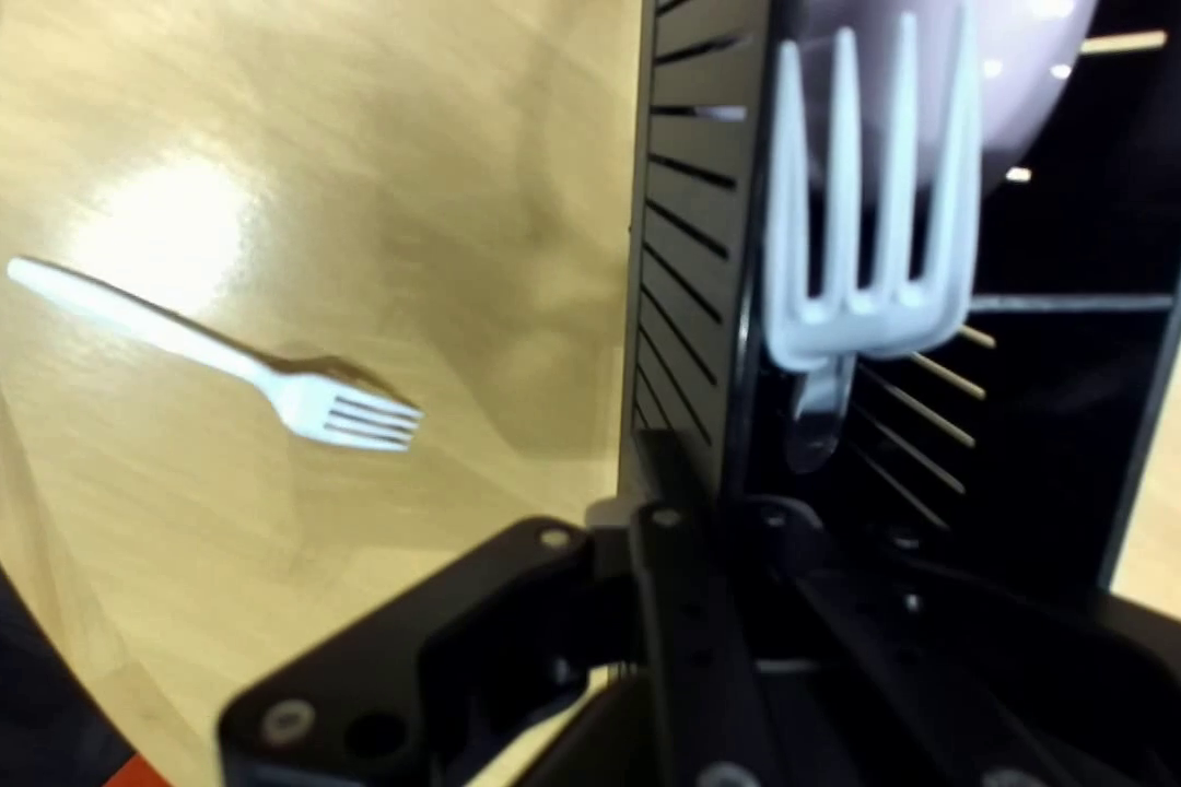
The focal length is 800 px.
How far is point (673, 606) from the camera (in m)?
0.097
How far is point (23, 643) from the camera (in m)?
1.029
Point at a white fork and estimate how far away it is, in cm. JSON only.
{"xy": [334, 413], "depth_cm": 30.7}
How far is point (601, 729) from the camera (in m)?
0.087
